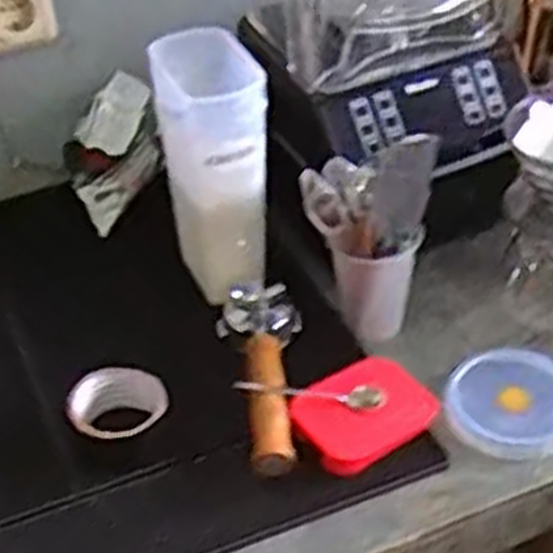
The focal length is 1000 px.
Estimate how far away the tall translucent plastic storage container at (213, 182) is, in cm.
96.1
